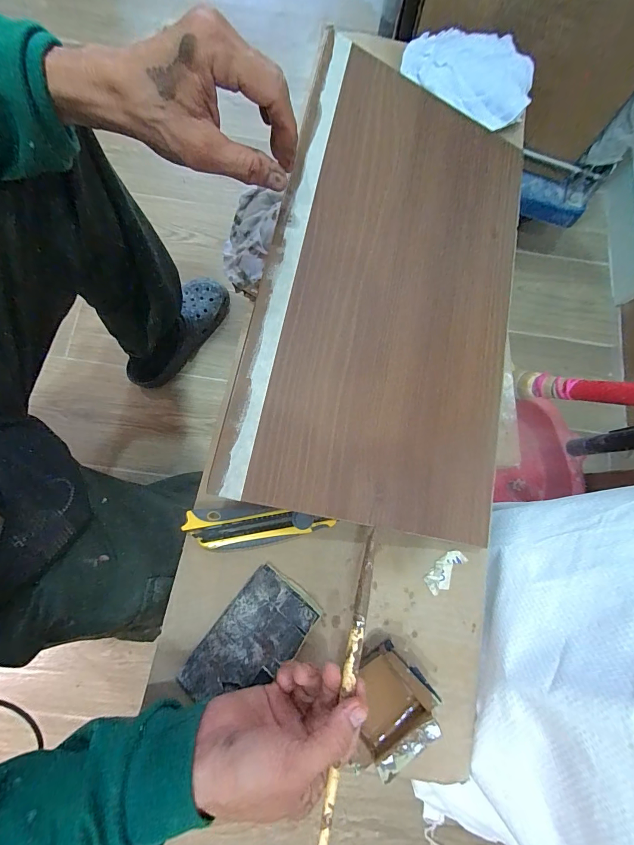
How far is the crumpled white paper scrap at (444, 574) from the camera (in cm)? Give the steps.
Opposite edges: (461, 552), (430, 593)
Physical span ≈ 5.0 cm
Span in pixels = √((461 − 430)² + (593 − 552)²) = 51 px
Focal length ≈ 360 px
Distance from the camera = focal length × physical span ÷ span in pixels = 360 × 5.0 ÷ 51 = 35.3 cm
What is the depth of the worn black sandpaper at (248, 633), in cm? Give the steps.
Opposite edges: (293, 582), (197, 702)
Physical span ≈ 13.9 cm
Span in pixels = √((293 − 197)² + (702 − 582)²) = 154 px
Distance from the camera = focal length × physical span ÷ span in pixels = 360 × 13.9 ÷ 154 = 32.5 cm
